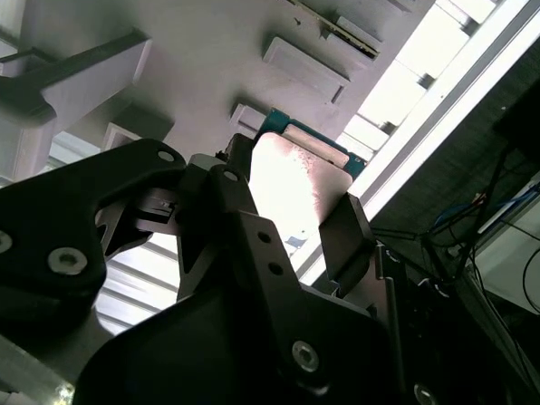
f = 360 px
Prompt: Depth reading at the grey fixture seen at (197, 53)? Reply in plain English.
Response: Approximately 9.1 inches.

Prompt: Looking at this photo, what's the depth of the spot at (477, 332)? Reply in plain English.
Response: The depth is 3.8 inches.

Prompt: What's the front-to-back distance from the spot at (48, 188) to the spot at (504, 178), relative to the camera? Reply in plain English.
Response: The spot at (504, 178) sits 43.9 inches further back.

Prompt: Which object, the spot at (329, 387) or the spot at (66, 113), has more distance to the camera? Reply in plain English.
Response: The spot at (66, 113) is further.

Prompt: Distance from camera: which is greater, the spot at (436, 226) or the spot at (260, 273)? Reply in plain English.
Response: The spot at (436, 226) is further away.

